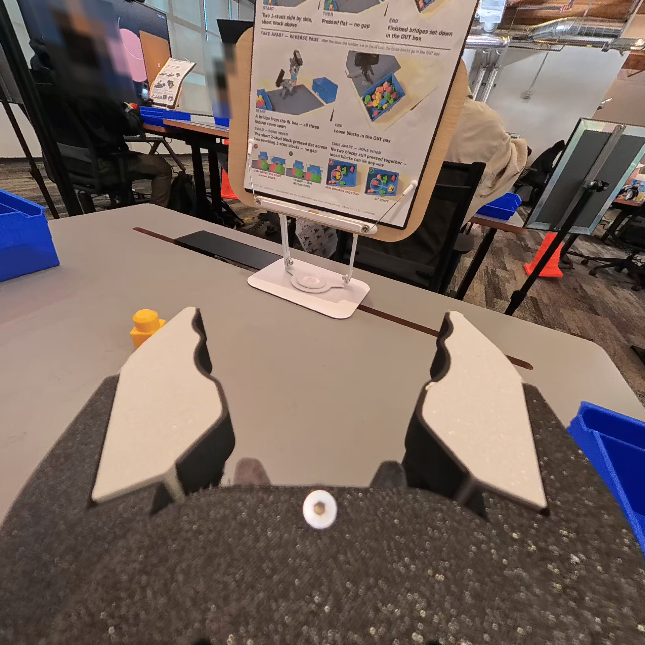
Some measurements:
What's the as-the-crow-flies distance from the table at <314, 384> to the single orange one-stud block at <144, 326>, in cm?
22.4 centimetres
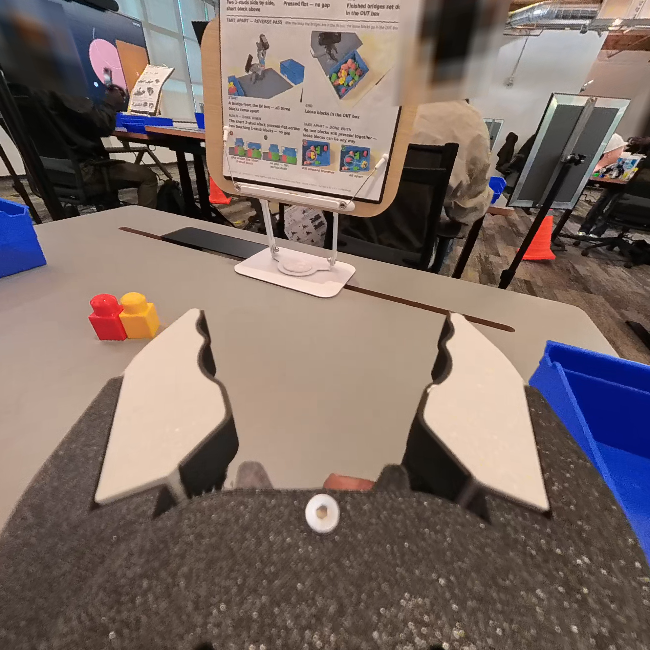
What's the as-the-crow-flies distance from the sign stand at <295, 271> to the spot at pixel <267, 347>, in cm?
23.1 centimetres
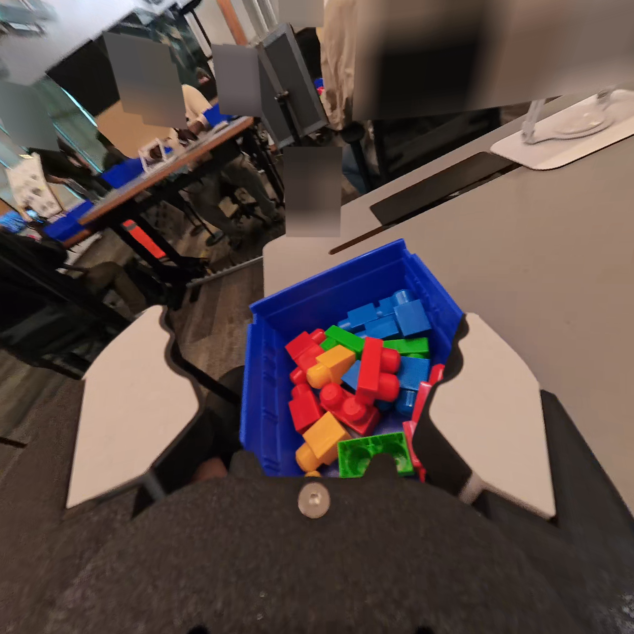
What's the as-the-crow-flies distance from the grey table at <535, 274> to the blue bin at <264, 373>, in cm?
35.5 centimetres
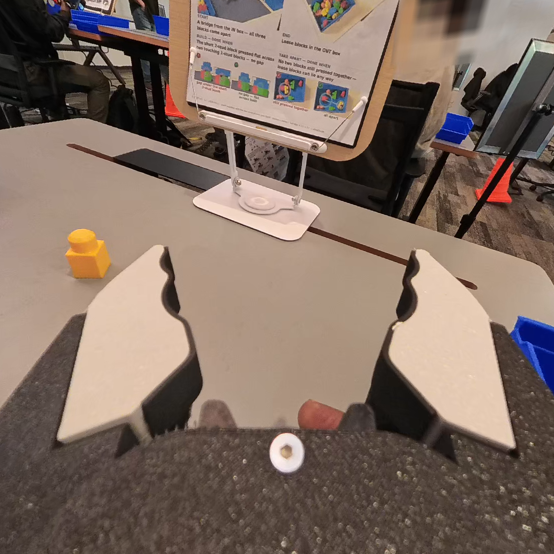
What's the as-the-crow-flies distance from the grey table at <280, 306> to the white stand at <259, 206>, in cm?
24.9 centimetres
